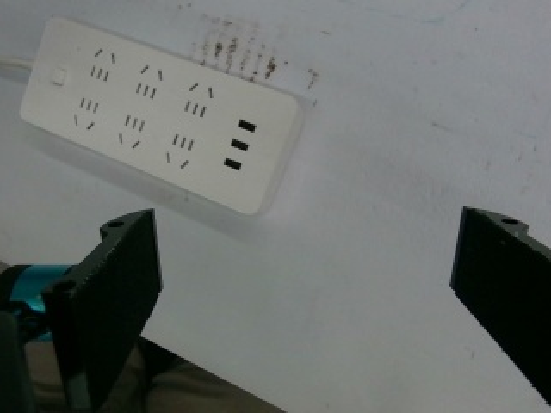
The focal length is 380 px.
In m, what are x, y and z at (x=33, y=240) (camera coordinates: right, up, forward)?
(-0.216, -0.030, 0.326)

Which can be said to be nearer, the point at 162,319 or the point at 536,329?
the point at 536,329

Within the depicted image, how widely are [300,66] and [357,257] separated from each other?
5.76 inches

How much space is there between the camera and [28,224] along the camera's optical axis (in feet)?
1.074

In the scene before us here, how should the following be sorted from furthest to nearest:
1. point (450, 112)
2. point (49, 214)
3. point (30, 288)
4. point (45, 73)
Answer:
point (49, 214) > point (45, 73) > point (450, 112) > point (30, 288)

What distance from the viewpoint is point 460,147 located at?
25.6 cm

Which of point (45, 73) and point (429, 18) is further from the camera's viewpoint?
point (45, 73)

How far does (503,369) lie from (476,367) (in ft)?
0.055

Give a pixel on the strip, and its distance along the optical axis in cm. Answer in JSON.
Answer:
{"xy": [160, 121], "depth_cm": 26.9}

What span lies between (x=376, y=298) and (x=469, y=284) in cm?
17.8

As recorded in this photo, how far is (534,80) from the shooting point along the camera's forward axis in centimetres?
24.6

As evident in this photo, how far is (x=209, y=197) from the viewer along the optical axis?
0.861ft

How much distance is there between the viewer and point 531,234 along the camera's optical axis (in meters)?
0.248

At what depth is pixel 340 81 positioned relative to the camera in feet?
0.891

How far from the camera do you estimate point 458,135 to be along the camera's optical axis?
256 mm

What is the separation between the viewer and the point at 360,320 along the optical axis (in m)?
0.271

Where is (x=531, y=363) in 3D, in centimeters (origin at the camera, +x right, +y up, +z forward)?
(5.2, -3.2, 7.7)

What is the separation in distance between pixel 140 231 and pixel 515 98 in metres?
0.259
